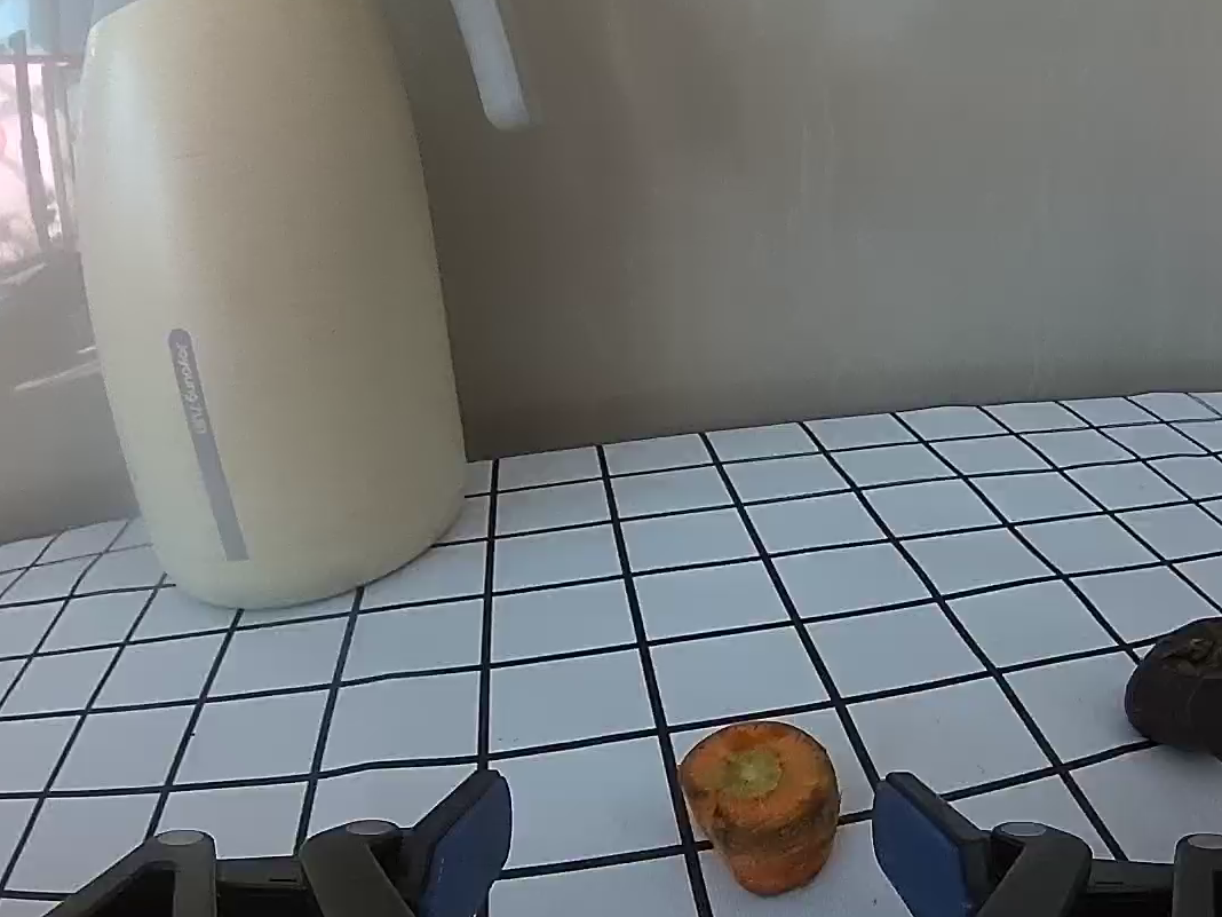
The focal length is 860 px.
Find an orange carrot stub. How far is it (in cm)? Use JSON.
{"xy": [766, 820], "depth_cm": 16.3}
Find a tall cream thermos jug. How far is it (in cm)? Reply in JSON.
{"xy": [260, 251], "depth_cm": 21.9}
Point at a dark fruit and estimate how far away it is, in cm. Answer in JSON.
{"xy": [1204, 663], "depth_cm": 19.0}
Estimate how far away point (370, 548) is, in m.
0.28
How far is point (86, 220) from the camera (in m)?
0.21
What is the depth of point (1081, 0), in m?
0.33
